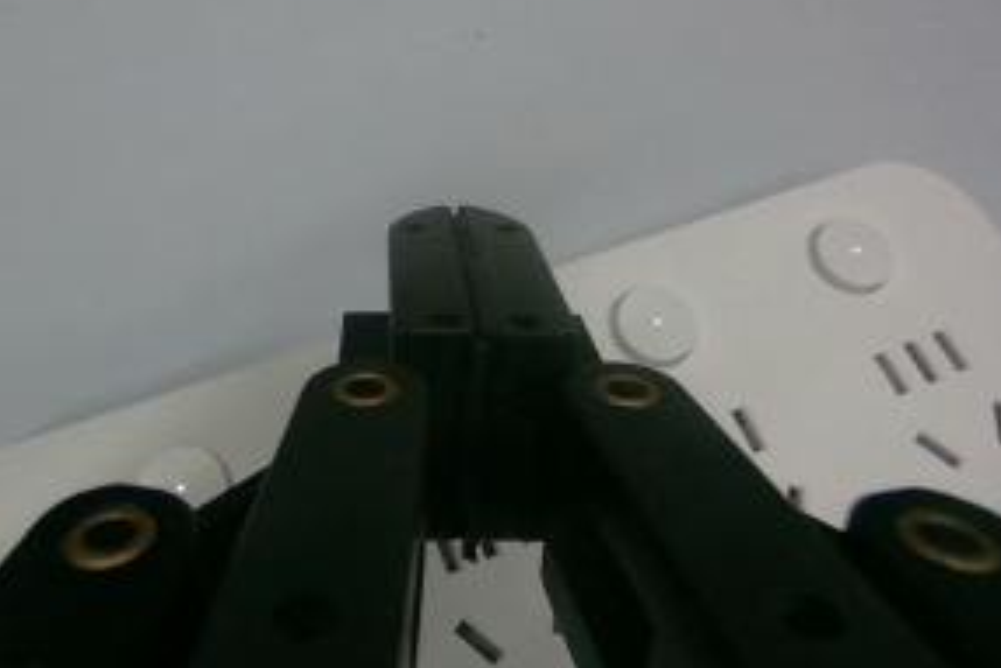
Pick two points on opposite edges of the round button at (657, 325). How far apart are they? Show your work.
Real span ≈ 1.5 cm
Opposite edges: (610, 325), (694, 325)
Span in the image = 694 - 610 = 84 px
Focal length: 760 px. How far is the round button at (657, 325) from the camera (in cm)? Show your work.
Distance from the camera = focal length · real span / span in the image = 760 · 1.5 / 84 = 13.6 cm
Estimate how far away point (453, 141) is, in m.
0.19
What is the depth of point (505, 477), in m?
0.09
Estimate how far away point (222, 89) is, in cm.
19.3
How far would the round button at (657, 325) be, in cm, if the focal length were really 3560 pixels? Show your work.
Distance from the camera = focal length · real span / span in the image = 3560 · 1.5 / 84 = 63.6 cm
